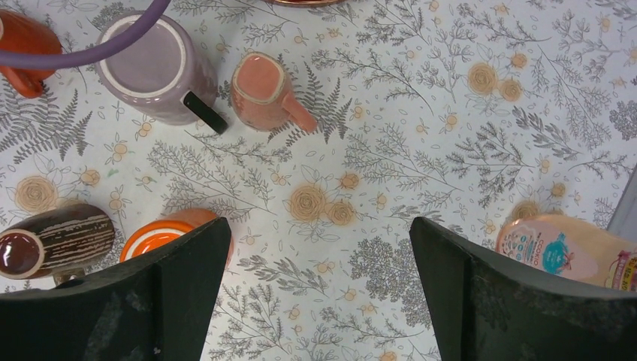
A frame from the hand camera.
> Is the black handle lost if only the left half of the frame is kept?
No
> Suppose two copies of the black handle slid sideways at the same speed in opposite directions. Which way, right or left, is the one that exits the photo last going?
Right
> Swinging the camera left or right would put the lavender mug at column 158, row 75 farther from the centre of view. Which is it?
Right
